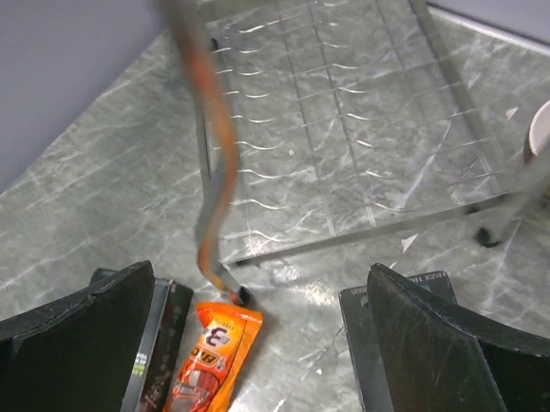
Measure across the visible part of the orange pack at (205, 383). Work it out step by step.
Physical size ~ 5.4 cm
Edges: (179, 375), (231, 392)
Apparent size = sqrt((231 - 179)**2 + (392 - 375)**2) = 55 px
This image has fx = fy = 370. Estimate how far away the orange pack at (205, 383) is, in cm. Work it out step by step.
Distance = focal length * physical size / apparent size = 370 * 5.4 / 55 = 36.3 cm
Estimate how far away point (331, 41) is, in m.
0.517
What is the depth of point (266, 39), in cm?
54.6
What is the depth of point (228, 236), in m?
0.445
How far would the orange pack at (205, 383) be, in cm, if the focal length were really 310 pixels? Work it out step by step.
Distance = focal length * physical size / apparent size = 310 * 5.4 / 55 = 30.4 cm
